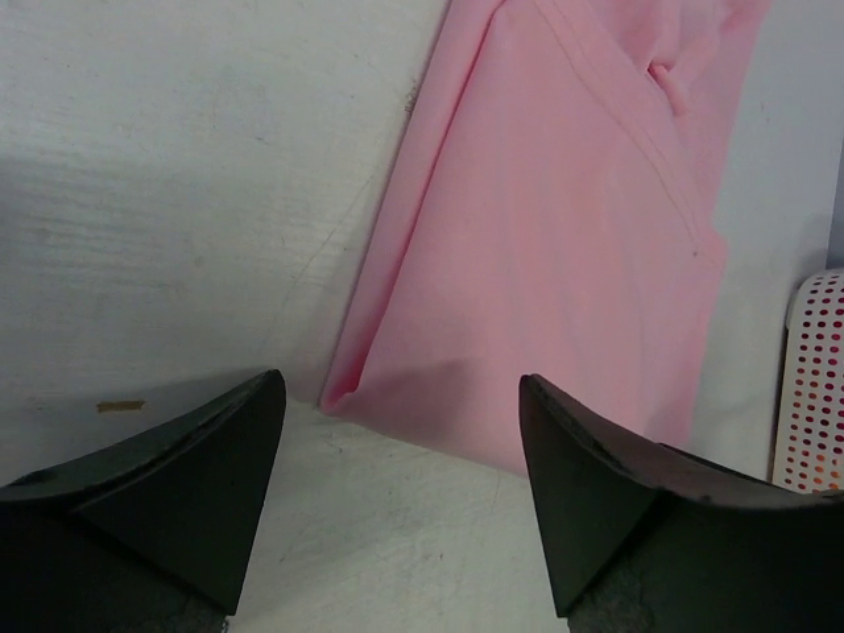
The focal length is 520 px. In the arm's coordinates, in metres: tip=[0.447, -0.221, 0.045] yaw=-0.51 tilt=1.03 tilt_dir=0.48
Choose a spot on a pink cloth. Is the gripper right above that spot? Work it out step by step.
Pink cloth: at (546, 244)
Going straight down, the gripper lands at: (351, 369)
Offset right in the image ~ 0.101 m
Offset up in the image ~ 0.044 m
Image right, in the arm's axes = (cos(yaw), sin(yaw)) = (cos(-0.51), sin(-0.51)) = (0.873, -0.488)
Image up, in the arm's axes = (-sin(yaw), cos(yaw)) = (0.488, 0.873)
Move = offset right * image right + offset up * image up = 0.101 * (0.873, -0.488) + 0.044 * (0.488, 0.873) = (0.110, -0.011) m
New position = tip + move = (0.447, -0.221) + (0.110, -0.011) = (0.557, -0.232) m
Length of the move = sqrt(0.110**2 + (-0.011)**2) = 0.111 m
Lined up (within 0.02 m)? 0.111 >= 0.02, so no
